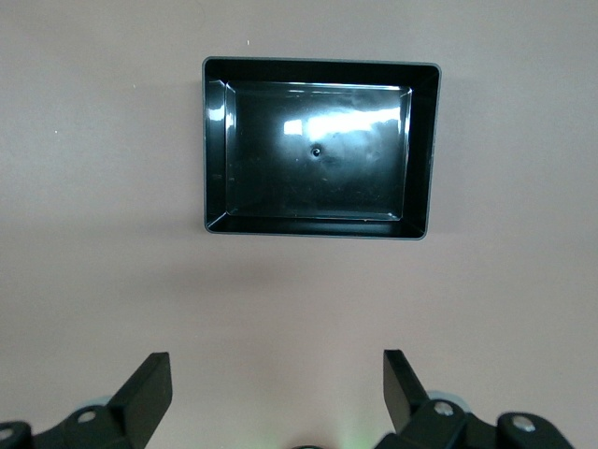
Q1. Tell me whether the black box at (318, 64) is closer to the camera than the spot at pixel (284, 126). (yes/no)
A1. yes

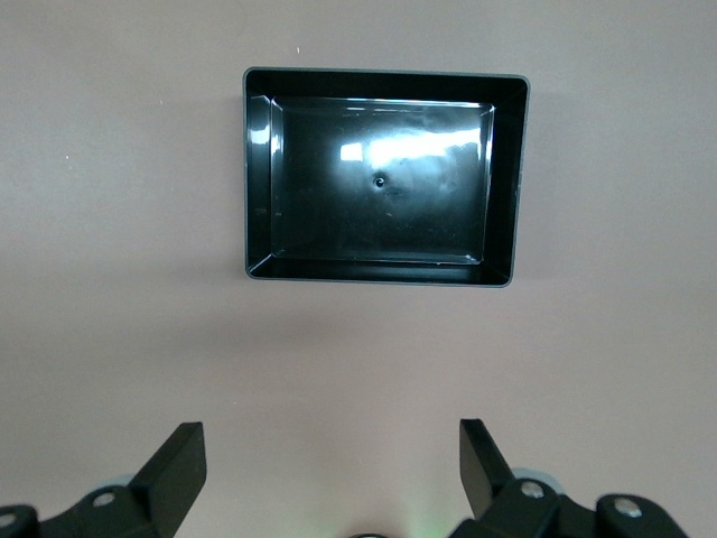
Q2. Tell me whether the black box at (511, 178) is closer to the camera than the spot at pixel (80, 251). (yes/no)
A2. yes

